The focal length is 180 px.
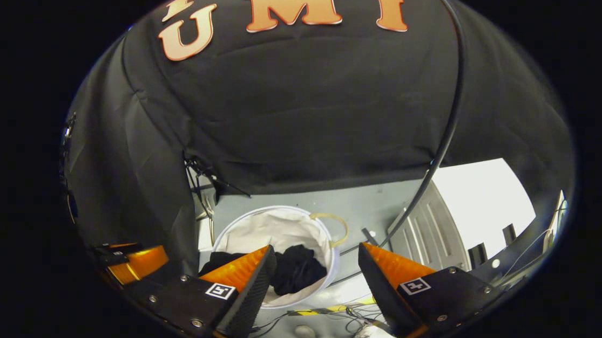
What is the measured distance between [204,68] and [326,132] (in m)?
0.714

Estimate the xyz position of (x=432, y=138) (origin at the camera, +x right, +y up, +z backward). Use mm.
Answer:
(878, 237, -888)

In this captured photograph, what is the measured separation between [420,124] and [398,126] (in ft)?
0.556

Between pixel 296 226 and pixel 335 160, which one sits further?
pixel 335 160

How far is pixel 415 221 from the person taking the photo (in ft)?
1.737

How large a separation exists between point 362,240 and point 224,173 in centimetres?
101.4

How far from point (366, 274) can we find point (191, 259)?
1.179 m

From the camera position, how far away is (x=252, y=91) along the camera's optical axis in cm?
66.7

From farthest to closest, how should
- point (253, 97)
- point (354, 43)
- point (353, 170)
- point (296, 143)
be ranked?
point (353, 170) → point (296, 143) → point (253, 97) → point (354, 43)

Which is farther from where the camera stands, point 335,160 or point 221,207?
point 221,207

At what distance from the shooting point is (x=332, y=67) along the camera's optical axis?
1.936 ft

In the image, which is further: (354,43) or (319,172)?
(319,172)

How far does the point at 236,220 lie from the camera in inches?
24.35

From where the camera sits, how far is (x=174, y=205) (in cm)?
85.9

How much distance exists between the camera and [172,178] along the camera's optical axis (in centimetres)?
87.8

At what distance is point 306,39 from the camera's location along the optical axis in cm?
48.8

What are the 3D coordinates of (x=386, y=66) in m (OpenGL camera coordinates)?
(0.372, 0.524, -0.568)

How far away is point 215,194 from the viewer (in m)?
1.301

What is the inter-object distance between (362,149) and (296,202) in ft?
2.076

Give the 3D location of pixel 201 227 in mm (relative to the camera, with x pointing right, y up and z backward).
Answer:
(-744, -491, -1054)

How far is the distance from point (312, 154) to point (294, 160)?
11.4 cm

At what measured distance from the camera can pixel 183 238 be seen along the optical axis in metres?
0.831

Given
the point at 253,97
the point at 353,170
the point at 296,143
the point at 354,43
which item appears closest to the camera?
the point at 354,43
